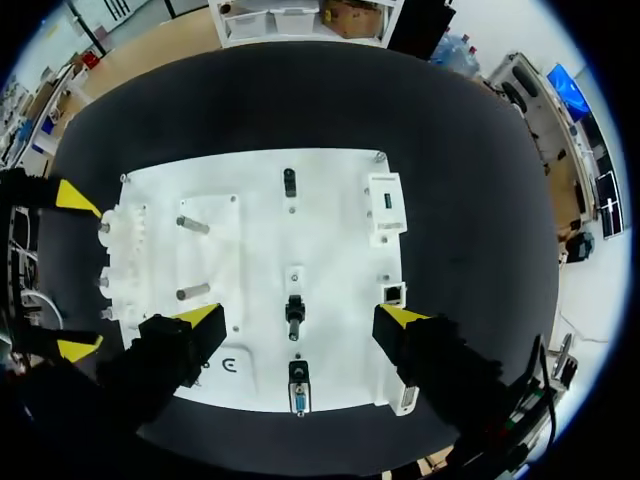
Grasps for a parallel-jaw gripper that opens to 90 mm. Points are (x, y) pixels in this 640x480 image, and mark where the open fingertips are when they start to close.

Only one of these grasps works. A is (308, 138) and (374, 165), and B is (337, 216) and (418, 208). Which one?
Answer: B

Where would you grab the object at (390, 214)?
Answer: [[351, 209], [407, 207]]

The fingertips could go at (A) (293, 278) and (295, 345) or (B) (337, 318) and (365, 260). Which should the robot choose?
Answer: A

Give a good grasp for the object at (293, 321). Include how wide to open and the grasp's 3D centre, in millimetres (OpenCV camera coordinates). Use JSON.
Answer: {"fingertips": [[272, 313], [320, 312]], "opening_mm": 35, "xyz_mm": [-9, 58, 148]}

